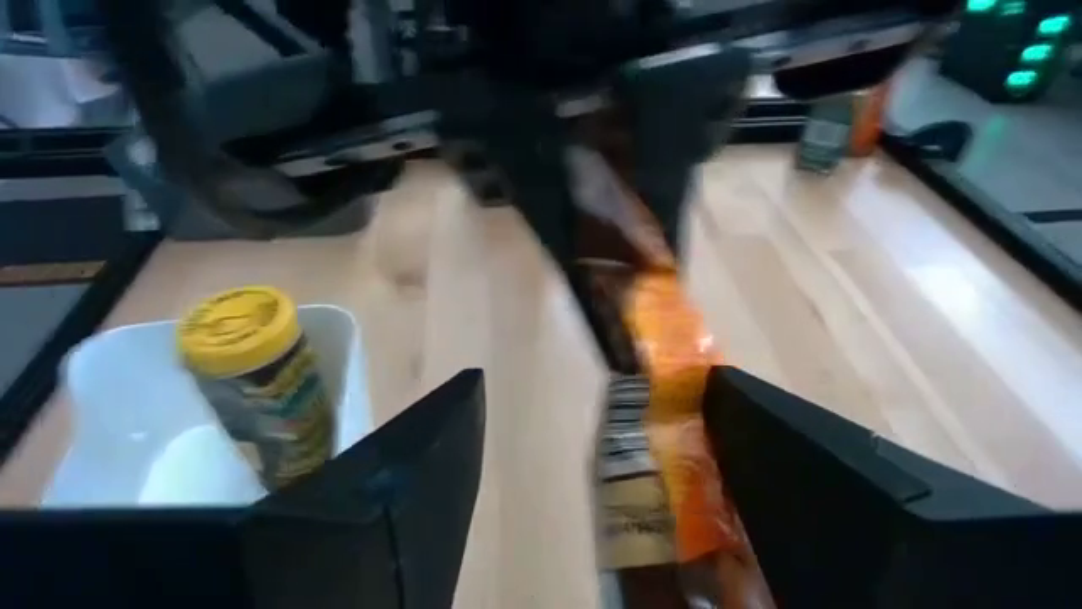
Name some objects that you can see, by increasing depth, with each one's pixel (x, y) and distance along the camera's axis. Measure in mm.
1. jar with yellow lid: [247, 349]; 229 mm
2. white plastic container: [144, 433]; 306 mm
3. black device with green lights: [1005, 51]; 2475 mm

